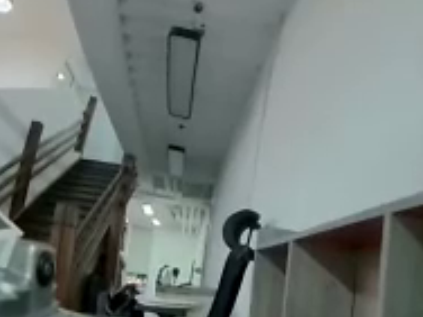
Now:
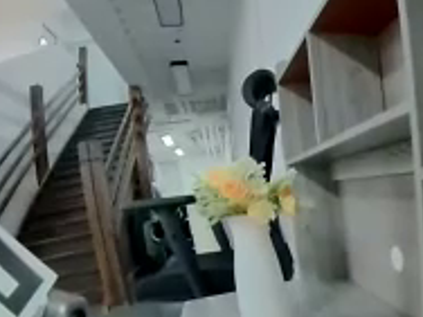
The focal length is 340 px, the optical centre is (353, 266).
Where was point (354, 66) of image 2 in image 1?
[329, 278]
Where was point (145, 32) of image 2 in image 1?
[152, 111]
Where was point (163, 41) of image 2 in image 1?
[167, 124]
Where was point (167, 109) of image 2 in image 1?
[155, 182]
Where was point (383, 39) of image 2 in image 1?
[362, 257]
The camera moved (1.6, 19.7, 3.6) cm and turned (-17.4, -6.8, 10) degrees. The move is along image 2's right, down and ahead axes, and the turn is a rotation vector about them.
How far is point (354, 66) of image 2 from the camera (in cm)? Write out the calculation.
In image 1: (329, 278)
Lens distortion: too large to triangulate
Estimated depth ≈ 55.7 cm
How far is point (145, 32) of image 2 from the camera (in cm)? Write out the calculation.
In image 1: (152, 111)
Lens distortion: too large to triangulate
Estimated depth ≈ 276.6 cm
